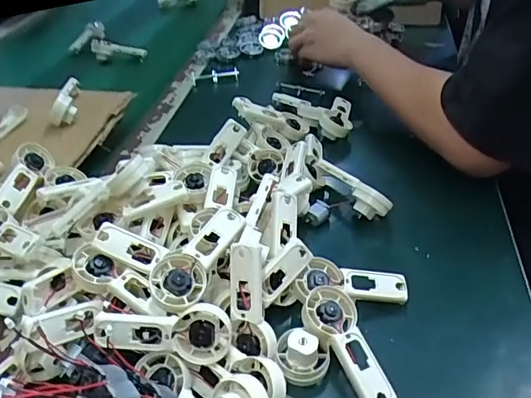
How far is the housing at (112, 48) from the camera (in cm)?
79.1
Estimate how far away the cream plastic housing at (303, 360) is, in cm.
34.9
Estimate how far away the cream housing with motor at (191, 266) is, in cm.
36.7
